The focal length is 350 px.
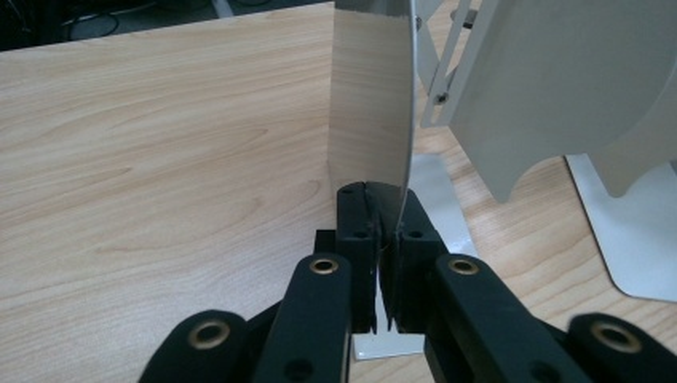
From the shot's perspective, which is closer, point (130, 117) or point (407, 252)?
point (407, 252)

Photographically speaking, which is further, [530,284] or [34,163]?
[34,163]

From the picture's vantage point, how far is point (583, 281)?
211 millimetres

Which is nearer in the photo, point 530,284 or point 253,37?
point 530,284

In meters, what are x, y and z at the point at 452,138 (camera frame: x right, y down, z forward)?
(0.091, -0.043, 0.277)

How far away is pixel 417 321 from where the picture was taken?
8.2 centimetres

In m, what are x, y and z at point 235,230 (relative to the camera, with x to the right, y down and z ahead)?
(-0.064, 0.024, 0.215)

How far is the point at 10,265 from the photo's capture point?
191 millimetres

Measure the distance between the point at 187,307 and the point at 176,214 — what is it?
62 mm

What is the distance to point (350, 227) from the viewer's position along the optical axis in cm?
8.6

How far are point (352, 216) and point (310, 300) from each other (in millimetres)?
33

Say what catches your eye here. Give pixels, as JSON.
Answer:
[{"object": "upright end plate", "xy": [371, 96]}]

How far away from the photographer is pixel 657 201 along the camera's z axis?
25.3cm

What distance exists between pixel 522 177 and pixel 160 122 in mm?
277

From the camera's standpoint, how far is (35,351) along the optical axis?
168 millimetres

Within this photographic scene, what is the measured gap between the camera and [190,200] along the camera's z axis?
22.5 centimetres

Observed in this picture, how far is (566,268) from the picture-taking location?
216mm

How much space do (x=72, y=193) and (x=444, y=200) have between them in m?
0.24
